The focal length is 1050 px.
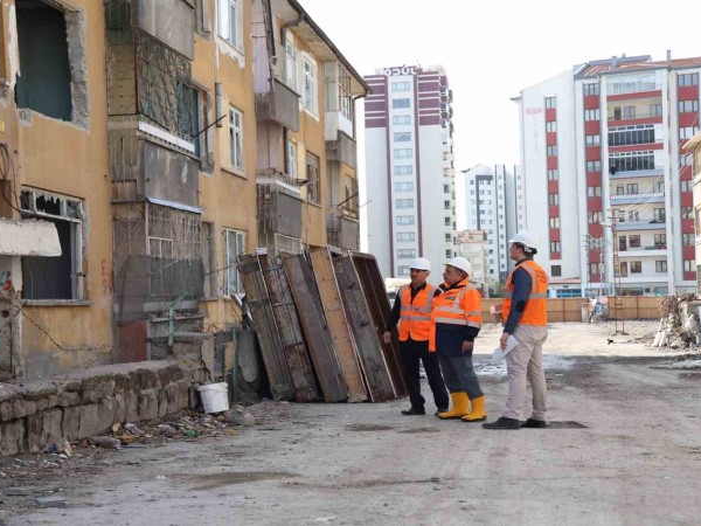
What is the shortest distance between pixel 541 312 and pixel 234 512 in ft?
18.3

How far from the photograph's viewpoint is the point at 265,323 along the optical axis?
15.3m

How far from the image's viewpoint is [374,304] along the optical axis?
16.4 m

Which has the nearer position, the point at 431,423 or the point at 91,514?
the point at 91,514

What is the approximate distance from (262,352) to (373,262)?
286 centimetres

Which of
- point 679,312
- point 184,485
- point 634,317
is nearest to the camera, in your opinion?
point 184,485

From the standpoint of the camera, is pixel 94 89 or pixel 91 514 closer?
pixel 91 514

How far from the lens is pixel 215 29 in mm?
20499

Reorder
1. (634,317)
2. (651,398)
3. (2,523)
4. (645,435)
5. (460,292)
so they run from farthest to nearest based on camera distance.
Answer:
(634,317) → (651,398) → (460,292) → (645,435) → (2,523)

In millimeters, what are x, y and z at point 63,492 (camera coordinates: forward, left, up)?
(7643, 2110, -1689)

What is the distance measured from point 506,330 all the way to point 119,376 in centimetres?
429

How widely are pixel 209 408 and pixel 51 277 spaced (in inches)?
109

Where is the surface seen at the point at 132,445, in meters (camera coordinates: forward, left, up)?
(10.69, 2.24, -1.88)

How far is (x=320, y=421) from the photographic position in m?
12.7

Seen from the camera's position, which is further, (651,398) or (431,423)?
(651,398)

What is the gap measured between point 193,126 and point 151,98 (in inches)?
160

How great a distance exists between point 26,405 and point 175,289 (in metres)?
6.60

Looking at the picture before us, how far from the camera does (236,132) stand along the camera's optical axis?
2209 centimetres

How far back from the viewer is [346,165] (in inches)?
1312

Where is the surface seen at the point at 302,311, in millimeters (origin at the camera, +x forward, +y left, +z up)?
(15149, 702, -702)

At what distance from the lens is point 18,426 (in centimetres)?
936

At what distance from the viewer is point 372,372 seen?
15.1 meters

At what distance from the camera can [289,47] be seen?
26977 mm
